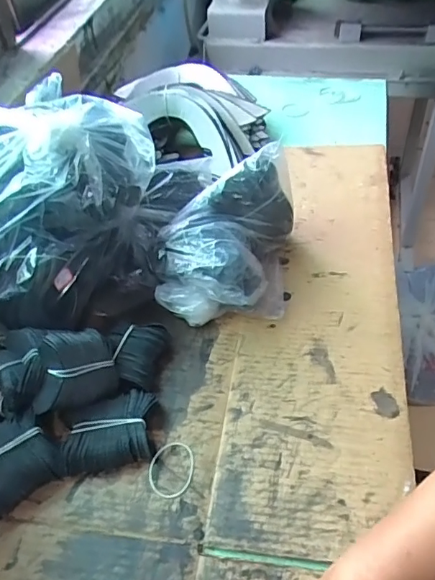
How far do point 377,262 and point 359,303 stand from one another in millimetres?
79

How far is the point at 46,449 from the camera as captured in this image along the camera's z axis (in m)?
0.49

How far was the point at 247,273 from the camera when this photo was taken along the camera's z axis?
1.920ft

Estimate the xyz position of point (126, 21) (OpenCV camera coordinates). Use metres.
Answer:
(-0.215, -0.633, 1.189)

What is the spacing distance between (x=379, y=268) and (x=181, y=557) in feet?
1.42

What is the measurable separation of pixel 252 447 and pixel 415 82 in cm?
108.2

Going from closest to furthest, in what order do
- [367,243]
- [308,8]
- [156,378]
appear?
1. [156,378]
2. [367,243]
3. [308,8]

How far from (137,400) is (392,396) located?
0.28m

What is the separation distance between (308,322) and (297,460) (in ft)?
0.59

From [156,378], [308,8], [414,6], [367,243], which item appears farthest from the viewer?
[308,8]

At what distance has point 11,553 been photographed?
45.9cm

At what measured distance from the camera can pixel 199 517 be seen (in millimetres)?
467

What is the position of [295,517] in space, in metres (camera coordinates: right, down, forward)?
(0.074, 0.215, 0.456)

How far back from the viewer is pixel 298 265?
2.243 feet

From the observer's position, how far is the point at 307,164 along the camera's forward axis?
835 mm

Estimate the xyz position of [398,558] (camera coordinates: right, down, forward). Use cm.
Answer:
(13.4, 19.8, 35.2)

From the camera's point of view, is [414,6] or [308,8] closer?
[414,6]

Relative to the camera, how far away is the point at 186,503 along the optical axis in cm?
47.7

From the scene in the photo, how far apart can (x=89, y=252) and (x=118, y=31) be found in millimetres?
767

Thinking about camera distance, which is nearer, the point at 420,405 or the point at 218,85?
the point at 218,85

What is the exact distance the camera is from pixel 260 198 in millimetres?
641

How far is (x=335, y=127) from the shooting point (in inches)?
41.94
